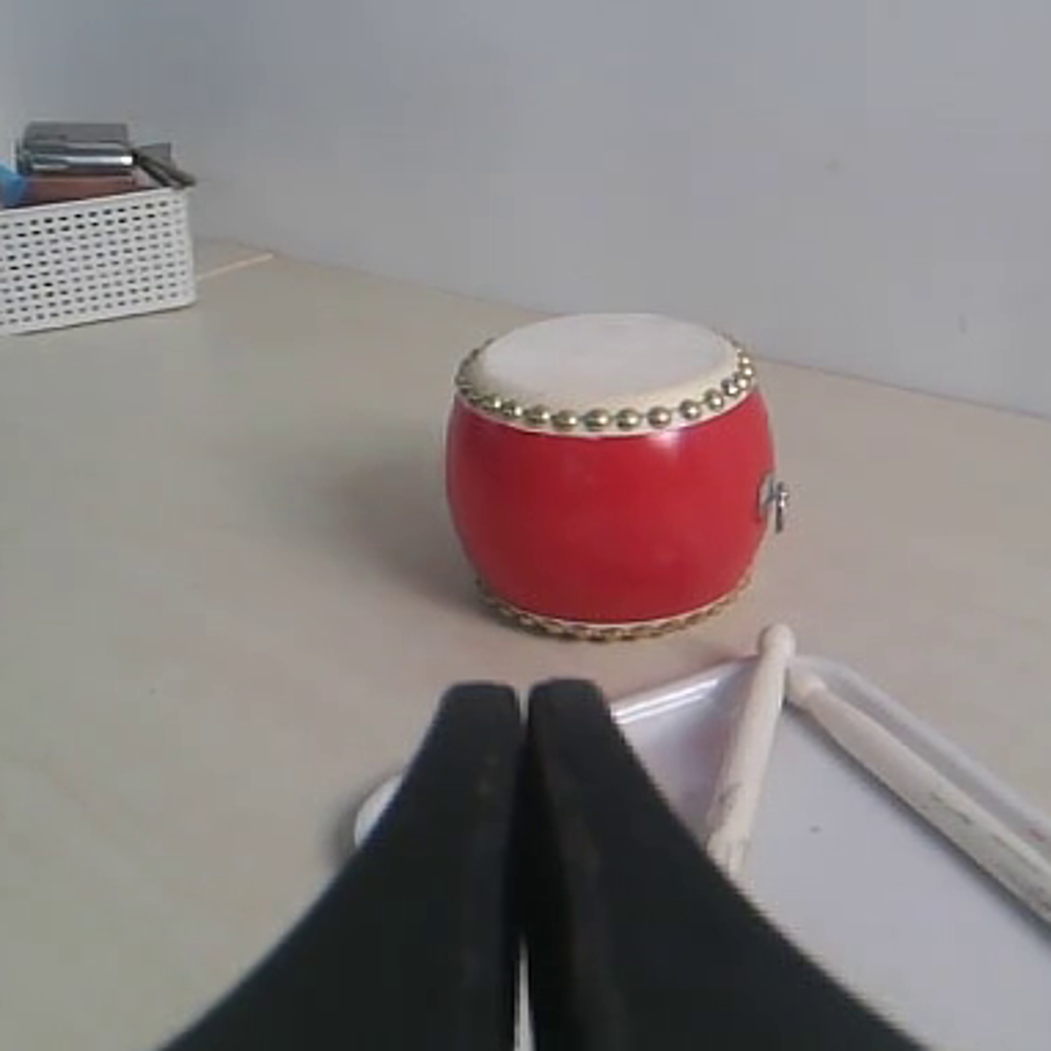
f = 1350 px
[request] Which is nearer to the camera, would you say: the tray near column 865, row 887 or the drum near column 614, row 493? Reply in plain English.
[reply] Going with the tray.
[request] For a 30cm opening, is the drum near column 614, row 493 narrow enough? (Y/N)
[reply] Y
